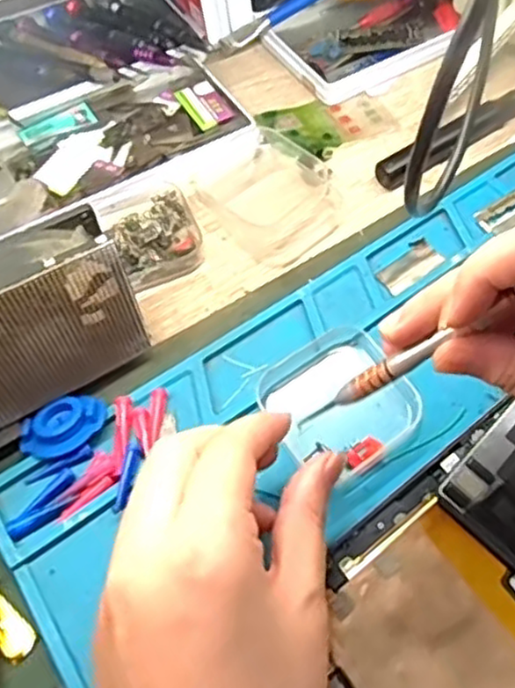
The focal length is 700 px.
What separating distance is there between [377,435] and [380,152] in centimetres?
19.0

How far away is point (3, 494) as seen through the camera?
33.2cm

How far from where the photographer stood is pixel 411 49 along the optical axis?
46.0 cm

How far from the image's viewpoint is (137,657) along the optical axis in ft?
0.742

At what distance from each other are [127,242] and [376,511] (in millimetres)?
192

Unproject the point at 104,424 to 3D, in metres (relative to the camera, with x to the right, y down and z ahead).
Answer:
(-0.067, 0.034, 0.336)

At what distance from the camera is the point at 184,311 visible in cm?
38.1

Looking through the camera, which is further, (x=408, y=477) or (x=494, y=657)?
(x=408, y=477)

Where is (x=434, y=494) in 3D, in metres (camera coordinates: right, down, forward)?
(0.077, 0.063, 0.302)

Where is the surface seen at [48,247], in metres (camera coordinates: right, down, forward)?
(-0.083, -0.041, 0.298)

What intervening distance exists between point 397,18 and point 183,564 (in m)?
0.408

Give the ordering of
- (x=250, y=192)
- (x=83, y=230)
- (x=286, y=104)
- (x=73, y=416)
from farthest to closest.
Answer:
(x=286, y=104) → (x=250, y=192) → (x=73, y=416) → (x=83, y=230)

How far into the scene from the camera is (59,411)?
343 mm

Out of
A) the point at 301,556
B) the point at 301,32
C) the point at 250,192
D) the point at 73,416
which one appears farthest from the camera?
the point at 301,32

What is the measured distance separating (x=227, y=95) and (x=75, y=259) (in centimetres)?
20.7

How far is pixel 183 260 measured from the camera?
15.46 inches

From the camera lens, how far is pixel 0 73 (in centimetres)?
47.5

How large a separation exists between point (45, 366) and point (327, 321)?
132mm

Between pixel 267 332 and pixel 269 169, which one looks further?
pixel 269 169

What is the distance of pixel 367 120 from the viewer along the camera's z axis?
439mm

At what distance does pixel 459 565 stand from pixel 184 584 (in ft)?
0.409

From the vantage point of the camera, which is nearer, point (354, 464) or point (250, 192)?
point (354, 464)

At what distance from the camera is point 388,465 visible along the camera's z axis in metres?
0.318
